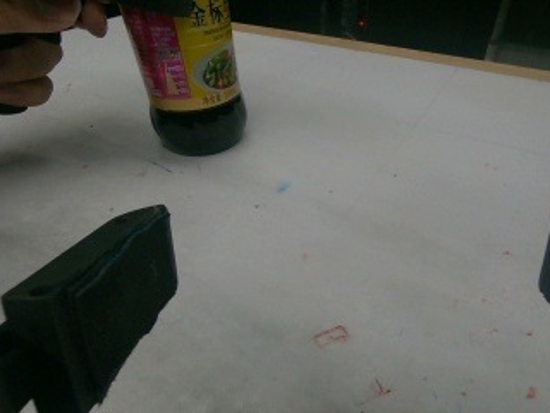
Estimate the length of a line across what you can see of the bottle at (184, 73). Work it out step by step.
Actual size ≈ 5.5 cm
Edge pixels: (146, 80), (235, 66)
Apparent size = √((235 - 146)² + (80 - 66)²) = 90 px
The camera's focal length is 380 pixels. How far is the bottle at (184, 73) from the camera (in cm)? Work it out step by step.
Distance from the camera = focal length · actual size / apparent size = 380 · 5.5 / 90 = 23.2 cm
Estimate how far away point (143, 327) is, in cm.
7.1
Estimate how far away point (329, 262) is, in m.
0.184
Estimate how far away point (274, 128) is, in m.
0.293
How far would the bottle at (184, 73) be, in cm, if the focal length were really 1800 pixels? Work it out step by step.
Distance from the camera = focal length · actual size / apparent size = 1800 · 5.5 / 90 = 110.0 cm
